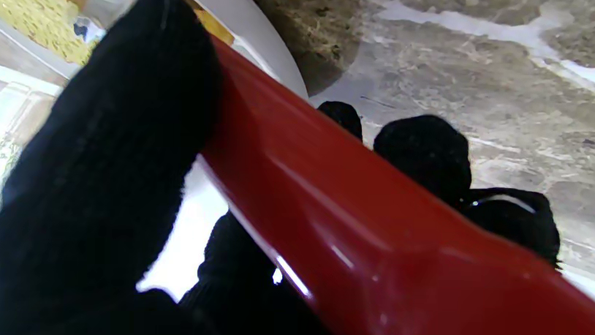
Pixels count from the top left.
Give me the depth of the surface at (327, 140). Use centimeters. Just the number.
8.5

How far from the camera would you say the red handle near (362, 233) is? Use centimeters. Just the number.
7.4

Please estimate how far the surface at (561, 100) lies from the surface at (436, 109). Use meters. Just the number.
0.058

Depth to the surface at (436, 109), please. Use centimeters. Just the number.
21.8

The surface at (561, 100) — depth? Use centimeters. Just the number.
17.4

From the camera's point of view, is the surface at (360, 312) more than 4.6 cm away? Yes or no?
Yes.

